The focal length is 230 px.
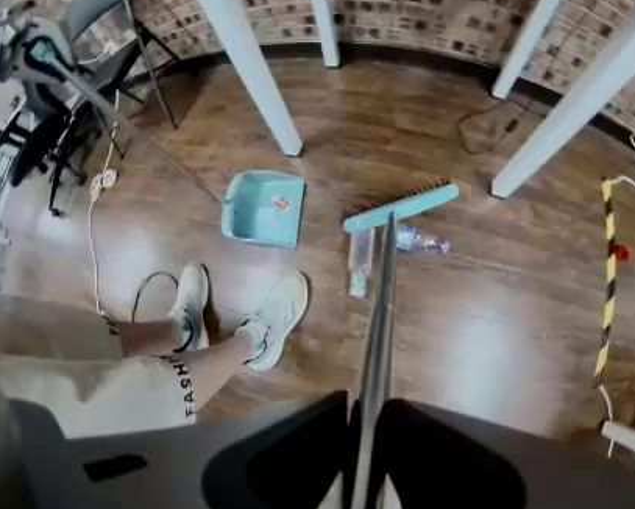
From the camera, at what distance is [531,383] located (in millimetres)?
452

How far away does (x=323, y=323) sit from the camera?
0.663m

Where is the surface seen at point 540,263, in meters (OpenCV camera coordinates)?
(0.687, 0.015, 0.526)

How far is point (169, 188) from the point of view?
957mm

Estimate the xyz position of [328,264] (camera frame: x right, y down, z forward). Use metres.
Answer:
(0.032, 0.030, 0.700)

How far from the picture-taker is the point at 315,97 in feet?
2.876

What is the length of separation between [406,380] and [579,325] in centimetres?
61.5

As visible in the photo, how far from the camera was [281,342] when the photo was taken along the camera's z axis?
2.156 ft

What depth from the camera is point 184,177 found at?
37.20 inches

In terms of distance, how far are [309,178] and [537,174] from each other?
0.814m

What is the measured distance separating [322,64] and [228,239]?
863 mm

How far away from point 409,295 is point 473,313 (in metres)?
0.198

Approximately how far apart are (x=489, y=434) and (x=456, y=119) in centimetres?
97.8

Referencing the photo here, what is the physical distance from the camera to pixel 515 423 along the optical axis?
17.13 inches

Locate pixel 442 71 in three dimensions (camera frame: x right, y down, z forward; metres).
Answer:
(0.484, -0.801, 0.771)

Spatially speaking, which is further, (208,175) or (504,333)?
(208,175)

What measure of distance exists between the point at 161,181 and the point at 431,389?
1.307m

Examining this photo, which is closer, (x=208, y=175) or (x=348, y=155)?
(x=348, y=155)

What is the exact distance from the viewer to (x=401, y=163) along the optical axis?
0.717 m

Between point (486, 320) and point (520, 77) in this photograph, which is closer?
point (486, 320)

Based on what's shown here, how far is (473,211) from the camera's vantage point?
62.1 centimetres
